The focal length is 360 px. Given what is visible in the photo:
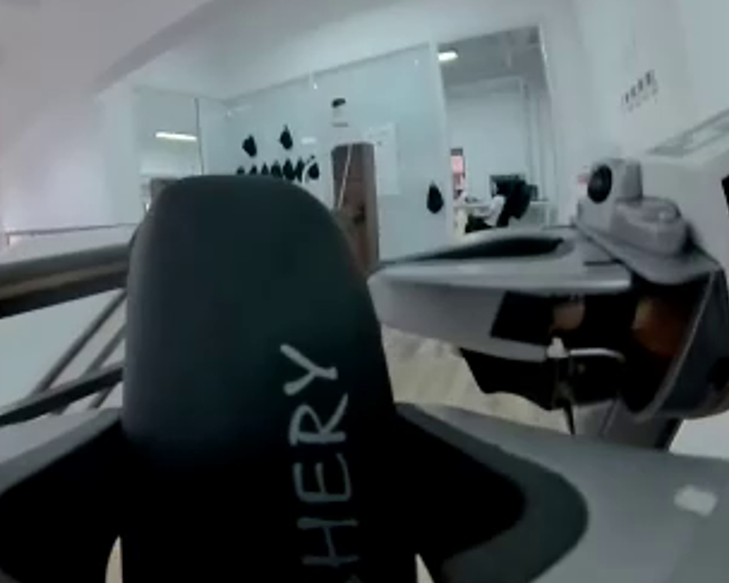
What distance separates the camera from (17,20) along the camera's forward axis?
209.1 centimetres

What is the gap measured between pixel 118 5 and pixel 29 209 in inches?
133.68

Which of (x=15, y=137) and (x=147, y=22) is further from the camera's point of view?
(x=15, y=137)

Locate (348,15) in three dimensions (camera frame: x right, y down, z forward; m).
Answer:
(-0.012, -2.664, 2.952)

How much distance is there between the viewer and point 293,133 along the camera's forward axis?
3.626 meters

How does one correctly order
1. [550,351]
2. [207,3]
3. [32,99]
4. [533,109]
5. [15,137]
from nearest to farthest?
[550,351] → [207,3] → [32,99] → [15,137] → [533,109]

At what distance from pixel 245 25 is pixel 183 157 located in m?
1.723

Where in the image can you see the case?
(245, 490)

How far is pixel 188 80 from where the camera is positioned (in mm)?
3234

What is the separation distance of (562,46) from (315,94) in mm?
2353

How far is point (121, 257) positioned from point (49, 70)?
12.268ft

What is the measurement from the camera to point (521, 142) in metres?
5.759

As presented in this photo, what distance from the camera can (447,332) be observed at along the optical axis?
147mm

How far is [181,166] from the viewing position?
11.731 ft

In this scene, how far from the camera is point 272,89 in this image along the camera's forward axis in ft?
11.676

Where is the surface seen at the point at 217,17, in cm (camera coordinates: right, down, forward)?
(-78.8, -161.3, 162.3)

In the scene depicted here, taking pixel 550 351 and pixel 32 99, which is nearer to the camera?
pixel 550 351

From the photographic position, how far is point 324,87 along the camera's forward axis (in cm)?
335.8
